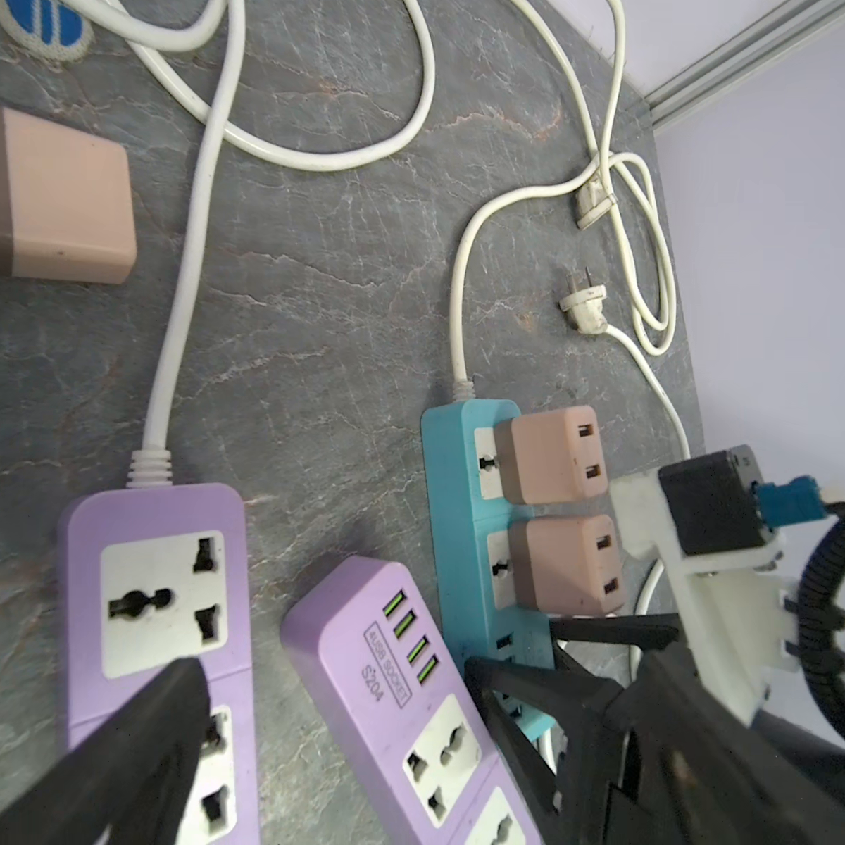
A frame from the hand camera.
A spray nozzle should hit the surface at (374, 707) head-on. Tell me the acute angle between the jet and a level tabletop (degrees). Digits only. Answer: 89
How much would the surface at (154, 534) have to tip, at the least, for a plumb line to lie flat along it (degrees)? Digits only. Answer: 88
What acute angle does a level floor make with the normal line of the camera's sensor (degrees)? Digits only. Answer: 48
